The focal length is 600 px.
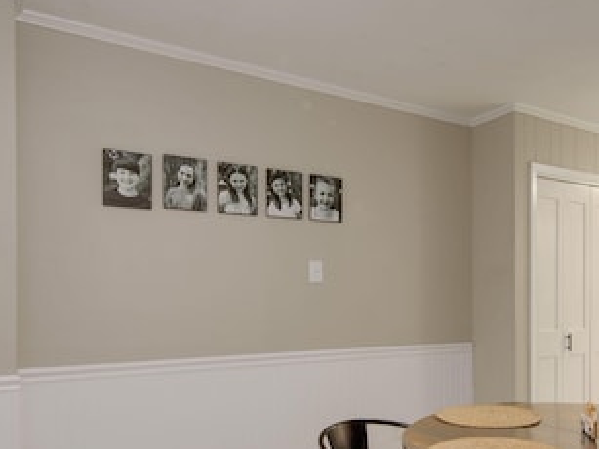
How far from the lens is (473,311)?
409cm

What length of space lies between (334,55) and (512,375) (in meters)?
2.23

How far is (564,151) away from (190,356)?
9.26ft

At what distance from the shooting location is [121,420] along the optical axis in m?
3.08

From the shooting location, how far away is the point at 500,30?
2906 millimetres

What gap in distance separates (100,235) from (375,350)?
171 cm

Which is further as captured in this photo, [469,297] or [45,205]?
[469,297]

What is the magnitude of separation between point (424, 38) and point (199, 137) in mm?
1285

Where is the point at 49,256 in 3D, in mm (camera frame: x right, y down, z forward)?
(-1121, 168, 3033)

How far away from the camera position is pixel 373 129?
12.9ft

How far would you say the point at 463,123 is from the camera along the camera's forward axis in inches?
167

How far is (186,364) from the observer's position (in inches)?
127

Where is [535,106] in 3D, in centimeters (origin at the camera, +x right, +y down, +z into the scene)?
(157, -79, 387)

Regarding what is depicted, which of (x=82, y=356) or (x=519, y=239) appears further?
(x=519, y=239)

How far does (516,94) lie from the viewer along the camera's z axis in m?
3.72

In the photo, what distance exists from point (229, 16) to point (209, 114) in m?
0.60

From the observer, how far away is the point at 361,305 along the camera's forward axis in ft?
12.3

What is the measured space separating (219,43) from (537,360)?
2706mm

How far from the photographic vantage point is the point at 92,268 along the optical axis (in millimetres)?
3107

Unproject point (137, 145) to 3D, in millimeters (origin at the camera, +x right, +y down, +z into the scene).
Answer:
(-776, -376, 3272)

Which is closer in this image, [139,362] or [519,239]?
[139,362]
